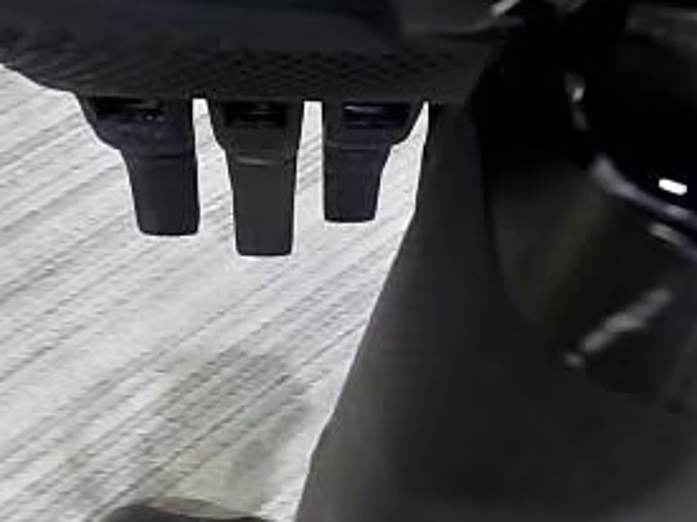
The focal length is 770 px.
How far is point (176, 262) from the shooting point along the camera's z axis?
2.020ft

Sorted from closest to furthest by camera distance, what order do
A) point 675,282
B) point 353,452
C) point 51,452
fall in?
point 675,282 → point 353,452 → point 51,452

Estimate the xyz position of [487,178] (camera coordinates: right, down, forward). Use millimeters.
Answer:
(12, -7, 63)

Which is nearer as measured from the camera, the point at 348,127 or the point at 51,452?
the point at 348,127

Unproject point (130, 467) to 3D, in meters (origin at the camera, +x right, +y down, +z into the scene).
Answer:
(-0.163, 0.154, 0.577)

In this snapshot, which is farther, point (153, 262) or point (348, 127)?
point (153, 262)

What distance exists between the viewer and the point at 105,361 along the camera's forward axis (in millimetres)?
589

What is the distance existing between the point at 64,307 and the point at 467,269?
0.575 m

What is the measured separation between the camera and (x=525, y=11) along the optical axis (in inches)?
2.42

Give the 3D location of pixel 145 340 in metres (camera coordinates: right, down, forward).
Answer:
(-0.158, 0.062, 0.599)

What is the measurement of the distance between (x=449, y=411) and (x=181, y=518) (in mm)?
558

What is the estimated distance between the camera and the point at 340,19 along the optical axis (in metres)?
0.065

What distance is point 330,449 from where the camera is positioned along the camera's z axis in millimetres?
86

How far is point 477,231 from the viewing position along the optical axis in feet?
0.208

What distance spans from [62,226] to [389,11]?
1.926 feet

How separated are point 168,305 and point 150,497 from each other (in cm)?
14.5

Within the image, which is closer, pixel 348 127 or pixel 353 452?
pixel 353 452

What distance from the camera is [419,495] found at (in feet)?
0.231

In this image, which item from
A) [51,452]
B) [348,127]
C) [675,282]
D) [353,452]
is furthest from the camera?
[51,452]

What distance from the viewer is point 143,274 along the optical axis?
0.608 meters

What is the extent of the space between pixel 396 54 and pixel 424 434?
0.036 m

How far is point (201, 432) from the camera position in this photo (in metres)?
0.593

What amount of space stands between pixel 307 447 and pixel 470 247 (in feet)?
1.855
